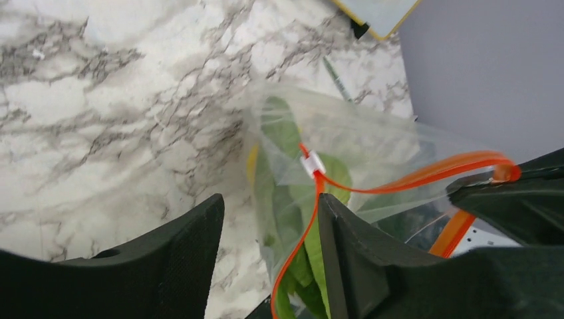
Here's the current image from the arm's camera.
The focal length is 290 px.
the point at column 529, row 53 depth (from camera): 0.549 metres.
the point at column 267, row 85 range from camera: 0.426 metres.
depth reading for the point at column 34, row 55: 0.260 metres.
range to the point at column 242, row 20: 0.394 metres.
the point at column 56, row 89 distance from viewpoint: 0.270 metres.
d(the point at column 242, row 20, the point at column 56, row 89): 0.238 metres.
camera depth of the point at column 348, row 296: 0.085 metres.
